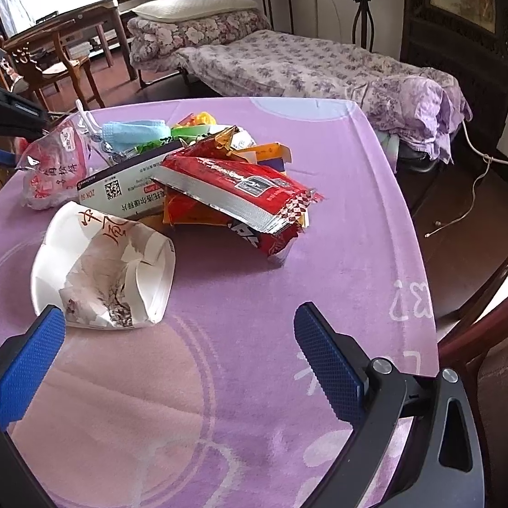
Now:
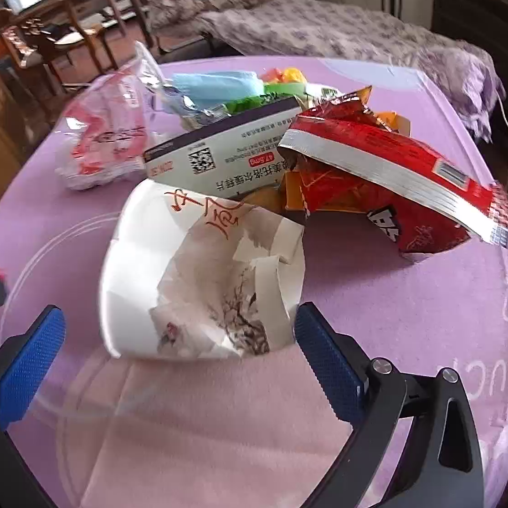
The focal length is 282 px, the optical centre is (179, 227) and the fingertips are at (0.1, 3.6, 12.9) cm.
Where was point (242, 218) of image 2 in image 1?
[128, 231]
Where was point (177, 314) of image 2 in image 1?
[76, 294]
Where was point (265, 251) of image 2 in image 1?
[140, 254]
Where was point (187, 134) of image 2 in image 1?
[105, 170]
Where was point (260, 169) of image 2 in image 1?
[151, 194]
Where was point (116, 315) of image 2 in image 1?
[40, 293]
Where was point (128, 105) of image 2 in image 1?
[65, 149]
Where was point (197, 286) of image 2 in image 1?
[93, 277]
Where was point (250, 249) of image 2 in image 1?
[132, 253]
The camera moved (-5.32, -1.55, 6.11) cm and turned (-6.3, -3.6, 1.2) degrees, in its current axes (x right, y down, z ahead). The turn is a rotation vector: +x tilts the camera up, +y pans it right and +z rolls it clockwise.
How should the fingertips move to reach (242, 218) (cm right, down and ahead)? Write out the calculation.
Match in image 1: (128, 231)
Lens distortion: small
Without the rotation = (128, 231) rotated by (6.3, 3.6, -1.2) degrees = (146, 201)
Parallax in x = 146 − 242 = -96 px
Pixels from centre = 146 − 179 = -33 px
Depth = (focal length × move right − pixels from centre × move ahead) / parallax = (282 × (-5.32) − (-33) × 6.11) / (-96) = (-1500.24 − (-201.63)) / (-96) = -1298.61 / (-96) = 13.5 cm
Right of the camera = (x − centre x) × depth / focal length = (242 − 179) × 13.5 / 282 = 3.0 cm
Down from the camera = (y − centre y) × depth / focal length = (218 − 227) × 13.5 / 282 = -0.4 cm
Offset = (right, down, depth) − fingertips = (3.0, -0.4, 13.5) − (0.1, 3.6, 12.9) = (2.9, -4.0, 0.6) cm
Between the fingers? no
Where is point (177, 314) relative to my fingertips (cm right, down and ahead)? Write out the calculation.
Match in image 1: (76, 294)
Lens distortion: too large to triangulate
Depth ≈ 11.2 cm
Right of the camera = (x − centre x) × depth / focal length = (177 − 179) × 11.2 / 282 = -0.1 cm
Down from the camera = (y − centre y) × depth / focal length = (314 − 227) × 11.2 / 282 = 3.5 cm
Offset = (right, down, depth) − fingertips = (-0.1, 3.5, 11.2) − (0.1, 3.6, 12.9) = (-0.2, -0.1, -1.7) cm
Between the fingers? yes
